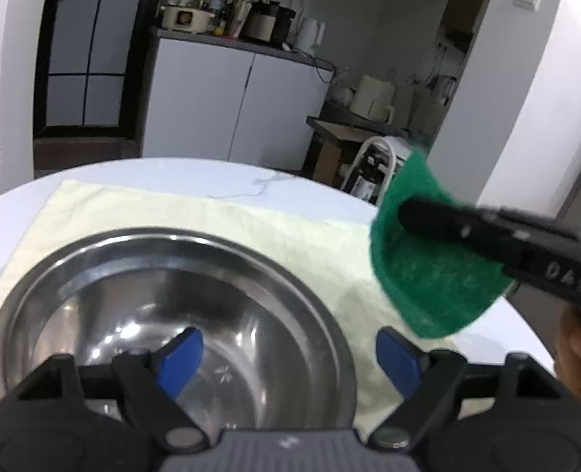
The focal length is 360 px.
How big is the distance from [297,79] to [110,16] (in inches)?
45.64

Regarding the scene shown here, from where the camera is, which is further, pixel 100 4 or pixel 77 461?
pixel 100 4

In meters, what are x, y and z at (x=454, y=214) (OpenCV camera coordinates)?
(0.075, -0.011, 0.149)

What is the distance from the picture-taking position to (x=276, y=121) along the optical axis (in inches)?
73.78

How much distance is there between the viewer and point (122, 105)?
1.895 meters

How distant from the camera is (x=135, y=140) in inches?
73.30

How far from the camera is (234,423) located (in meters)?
0.148

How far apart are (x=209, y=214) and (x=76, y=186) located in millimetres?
130

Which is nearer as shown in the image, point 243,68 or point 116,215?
point 116,215

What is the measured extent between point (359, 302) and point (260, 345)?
11.2 cm

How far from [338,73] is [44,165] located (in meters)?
1.884

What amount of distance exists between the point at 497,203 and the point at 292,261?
99.3cm

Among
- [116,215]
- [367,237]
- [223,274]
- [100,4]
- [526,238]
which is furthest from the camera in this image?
[100,4]

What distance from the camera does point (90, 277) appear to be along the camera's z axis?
0.506 feet

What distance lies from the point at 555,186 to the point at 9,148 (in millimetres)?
1717

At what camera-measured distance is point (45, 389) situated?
70 mm

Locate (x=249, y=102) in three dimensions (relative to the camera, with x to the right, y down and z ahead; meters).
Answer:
(-0.212, -0.690, 1.733)

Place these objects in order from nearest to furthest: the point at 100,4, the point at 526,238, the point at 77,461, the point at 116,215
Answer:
the point at 77,461 < the point at 526,238 < the point at 116,215 < the point at 100,4

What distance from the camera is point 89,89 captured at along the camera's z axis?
173.3cm

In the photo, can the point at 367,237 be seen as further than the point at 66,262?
Yes

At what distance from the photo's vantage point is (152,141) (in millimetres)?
1636

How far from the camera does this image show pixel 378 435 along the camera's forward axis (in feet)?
0.194

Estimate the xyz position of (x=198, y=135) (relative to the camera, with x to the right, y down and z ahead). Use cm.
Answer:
(-47.2, -51.7, 172.6)
